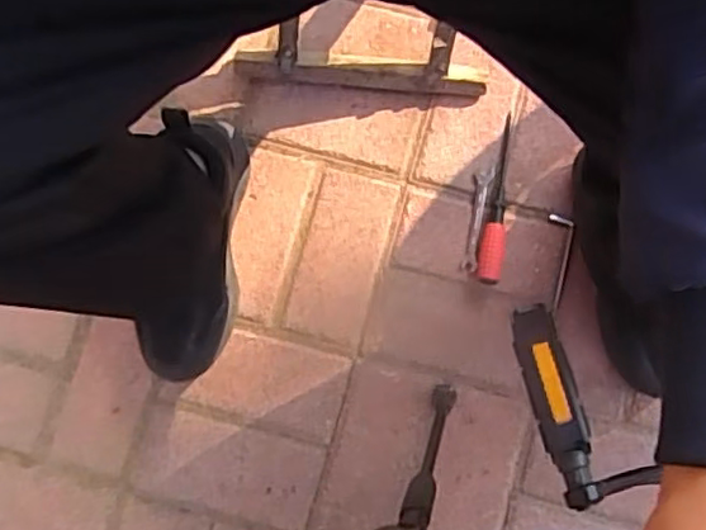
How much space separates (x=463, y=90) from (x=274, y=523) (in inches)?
20.27

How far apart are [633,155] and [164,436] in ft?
2.27

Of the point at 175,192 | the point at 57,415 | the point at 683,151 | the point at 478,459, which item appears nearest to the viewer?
the point at 683,151

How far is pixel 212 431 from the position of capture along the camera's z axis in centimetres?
85.6

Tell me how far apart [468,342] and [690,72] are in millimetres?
589

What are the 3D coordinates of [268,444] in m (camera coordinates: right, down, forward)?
(-0.087, 0.192, 0.848)

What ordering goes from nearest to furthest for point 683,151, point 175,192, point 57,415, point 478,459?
point 683,151 < point 175,192 < point 478,459 < point 57,415

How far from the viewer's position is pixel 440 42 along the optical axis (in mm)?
795

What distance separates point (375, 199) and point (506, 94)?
0.632 ft

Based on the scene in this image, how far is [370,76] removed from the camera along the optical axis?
2.783 ft

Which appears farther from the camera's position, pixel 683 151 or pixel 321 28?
pixel 321 28

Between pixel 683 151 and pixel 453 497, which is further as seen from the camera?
pixel 453 497

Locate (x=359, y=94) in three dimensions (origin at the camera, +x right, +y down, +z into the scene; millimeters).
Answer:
(8, -197, 863)

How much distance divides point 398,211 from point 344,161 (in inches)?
3.36

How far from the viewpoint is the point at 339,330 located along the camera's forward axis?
84.9 centimetres

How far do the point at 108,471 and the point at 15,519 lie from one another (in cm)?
10.5

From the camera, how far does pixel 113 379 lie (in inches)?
34.72

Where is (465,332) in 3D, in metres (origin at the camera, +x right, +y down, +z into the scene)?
(0.126, 0.075, 0.828)

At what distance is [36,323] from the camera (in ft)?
2.95

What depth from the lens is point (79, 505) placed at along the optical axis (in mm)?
872

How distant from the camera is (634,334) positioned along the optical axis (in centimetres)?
75.4

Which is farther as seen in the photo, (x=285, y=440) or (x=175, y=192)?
(x=285, y=440)

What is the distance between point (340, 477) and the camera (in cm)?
82.9
